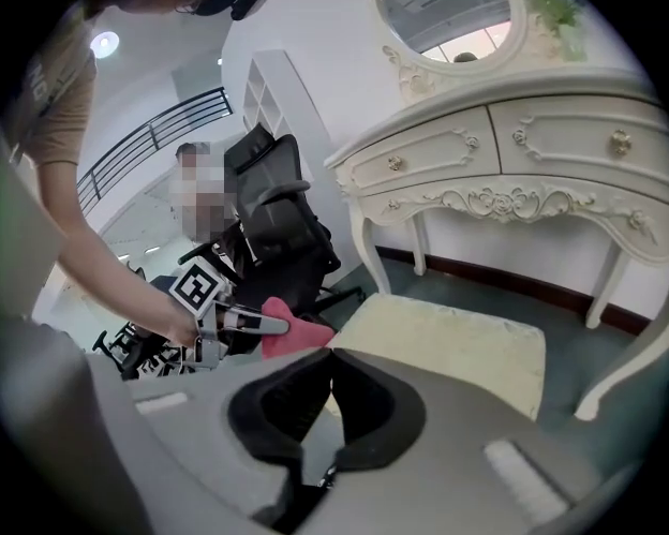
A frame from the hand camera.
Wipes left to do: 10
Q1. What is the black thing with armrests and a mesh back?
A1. It is an office chair.

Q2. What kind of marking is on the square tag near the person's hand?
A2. A black-and-white square code pattern.

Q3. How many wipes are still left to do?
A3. 10 wipes

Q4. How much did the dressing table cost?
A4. Can't tell from the photo.

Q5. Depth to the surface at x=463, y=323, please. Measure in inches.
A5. 8.2 inches

